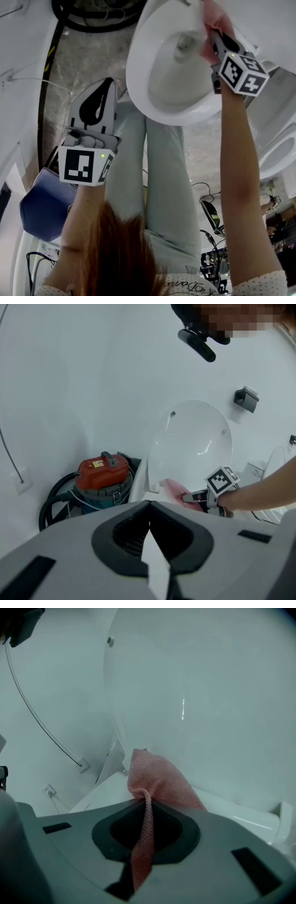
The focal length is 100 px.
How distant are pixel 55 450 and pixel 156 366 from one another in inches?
33.27

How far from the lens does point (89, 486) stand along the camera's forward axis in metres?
0.422

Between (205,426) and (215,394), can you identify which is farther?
(215,394)

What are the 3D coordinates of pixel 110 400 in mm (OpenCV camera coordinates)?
(-290, -394, 696)

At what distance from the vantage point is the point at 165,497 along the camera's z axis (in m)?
0.365

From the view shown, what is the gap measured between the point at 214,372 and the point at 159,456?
77.2 centimetres

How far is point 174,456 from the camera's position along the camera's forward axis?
1.342 ft

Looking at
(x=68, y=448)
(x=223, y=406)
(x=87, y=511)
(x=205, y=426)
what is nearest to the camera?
(x=205, y=426)

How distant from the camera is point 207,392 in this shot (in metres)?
0.608

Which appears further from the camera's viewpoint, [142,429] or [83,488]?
[142,429]

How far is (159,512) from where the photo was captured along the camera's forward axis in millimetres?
85

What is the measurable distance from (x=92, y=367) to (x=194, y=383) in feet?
2.482

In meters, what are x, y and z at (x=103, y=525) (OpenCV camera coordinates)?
(-0.032, 0.052, 0.059)

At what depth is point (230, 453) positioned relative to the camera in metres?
0.386

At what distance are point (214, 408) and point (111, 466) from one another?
55.1 cm

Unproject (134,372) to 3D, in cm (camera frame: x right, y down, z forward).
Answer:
(-9.6, -57.6, 61.7)

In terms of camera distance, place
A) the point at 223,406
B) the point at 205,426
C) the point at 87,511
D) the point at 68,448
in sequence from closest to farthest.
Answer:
the point at 205,426 → the point at 87,511 → the point at 68,448 → the point at 223,406

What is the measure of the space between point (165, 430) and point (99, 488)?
0.402m

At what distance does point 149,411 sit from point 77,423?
1.694 ft

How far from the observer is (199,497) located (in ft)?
0.956

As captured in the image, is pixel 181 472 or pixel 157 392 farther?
pixel 157 392

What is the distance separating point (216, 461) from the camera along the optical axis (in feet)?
1.325

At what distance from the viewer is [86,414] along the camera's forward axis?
0.671 metres
